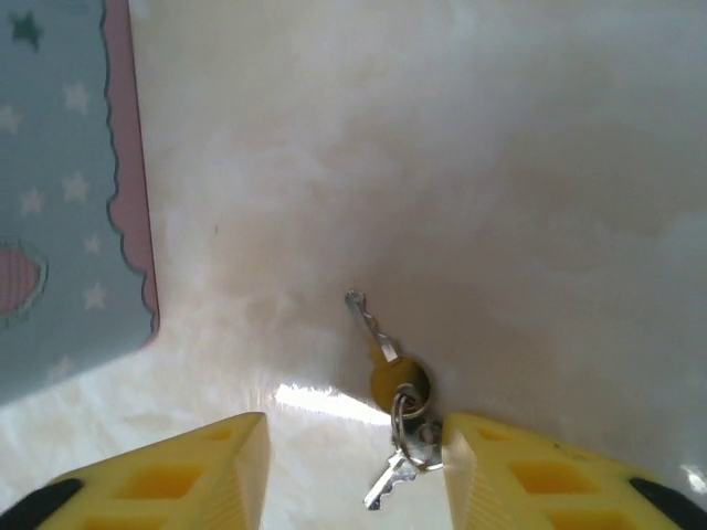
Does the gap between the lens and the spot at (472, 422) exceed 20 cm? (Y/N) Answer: N
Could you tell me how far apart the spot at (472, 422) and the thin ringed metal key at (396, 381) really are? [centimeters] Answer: roughly 2 cm
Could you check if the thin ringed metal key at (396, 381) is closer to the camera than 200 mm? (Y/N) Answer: Y
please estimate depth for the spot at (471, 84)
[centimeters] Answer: roughly 8 cm
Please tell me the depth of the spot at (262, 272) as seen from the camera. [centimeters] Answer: roughly 11 cm
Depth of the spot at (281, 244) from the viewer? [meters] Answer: roughly 0.10 m
